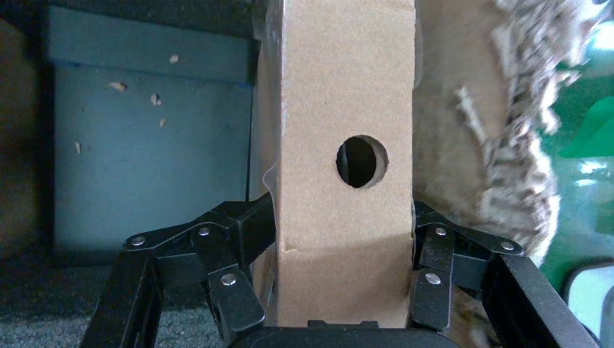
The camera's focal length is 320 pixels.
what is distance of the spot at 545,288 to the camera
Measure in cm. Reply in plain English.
The spot at 545,288 is at a depth of 8.7cm.
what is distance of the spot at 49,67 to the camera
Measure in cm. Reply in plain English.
The spot at 49,67 is at a depth of 26.8cm.
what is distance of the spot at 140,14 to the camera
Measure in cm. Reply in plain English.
The spot at 140,14 is at a depth of 26.1cm.
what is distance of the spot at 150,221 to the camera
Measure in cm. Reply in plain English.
The spot at 150,221 is at a depth of 31.1cm.
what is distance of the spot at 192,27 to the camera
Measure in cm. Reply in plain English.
The spot at 192,27 is at a depth of 28.4cm.
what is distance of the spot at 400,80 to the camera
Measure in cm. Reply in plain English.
The spot at 400,80 is at a depth of 11.2cm.
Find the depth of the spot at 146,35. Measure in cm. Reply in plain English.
The distance between the lens and the spot at 146,35 is 27.7cm.
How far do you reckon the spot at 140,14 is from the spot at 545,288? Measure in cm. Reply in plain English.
Straight-line distance, the spot at 140,14 to the spot at 545,288: 31.7cm.
